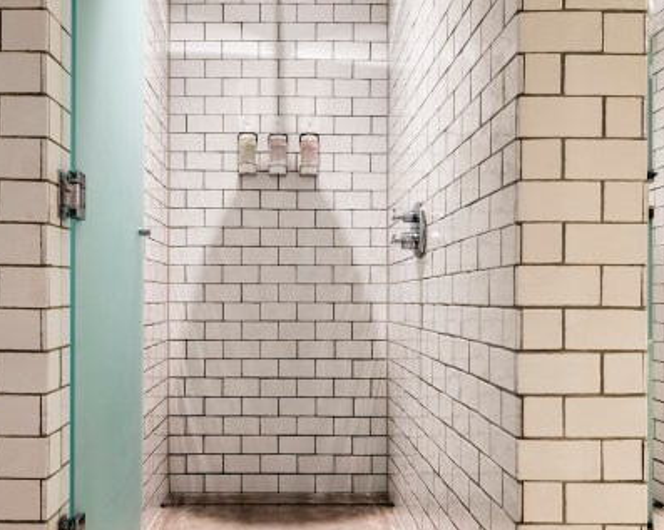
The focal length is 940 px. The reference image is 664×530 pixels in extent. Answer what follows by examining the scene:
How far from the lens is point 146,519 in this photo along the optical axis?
3.84 metres

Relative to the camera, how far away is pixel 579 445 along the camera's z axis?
2.15 m

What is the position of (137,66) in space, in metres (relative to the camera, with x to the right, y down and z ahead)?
(-0.71, -0.73, 3.34)

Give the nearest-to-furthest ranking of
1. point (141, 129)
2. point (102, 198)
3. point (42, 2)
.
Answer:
point (42, 2) → point (102, 198) → point (141, 129)

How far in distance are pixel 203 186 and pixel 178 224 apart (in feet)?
0.71

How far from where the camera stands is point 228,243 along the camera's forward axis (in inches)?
173

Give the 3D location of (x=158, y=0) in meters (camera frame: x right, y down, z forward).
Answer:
(-0.78, -1.18, 4.04)

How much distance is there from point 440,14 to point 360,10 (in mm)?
1410

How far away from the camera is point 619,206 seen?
2119 millimetres

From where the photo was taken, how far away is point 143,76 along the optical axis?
351 centimetres

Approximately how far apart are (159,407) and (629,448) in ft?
7.91

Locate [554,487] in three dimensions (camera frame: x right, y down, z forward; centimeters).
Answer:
(48, 48, 215)

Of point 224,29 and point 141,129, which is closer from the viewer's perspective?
point 141,129

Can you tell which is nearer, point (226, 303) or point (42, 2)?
point (42, 2)

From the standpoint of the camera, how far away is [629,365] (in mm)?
2148

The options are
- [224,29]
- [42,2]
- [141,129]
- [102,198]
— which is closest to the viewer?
[42,2]

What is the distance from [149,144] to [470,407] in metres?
1.83

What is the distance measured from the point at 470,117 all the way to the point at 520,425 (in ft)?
2.93

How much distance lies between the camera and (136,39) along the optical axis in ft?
10.6

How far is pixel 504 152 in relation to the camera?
87.7 inches

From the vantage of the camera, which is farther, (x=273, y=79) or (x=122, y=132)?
(x=273, y=79)

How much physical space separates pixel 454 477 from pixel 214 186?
201 centimetres

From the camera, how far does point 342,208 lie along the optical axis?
4430 millimetres
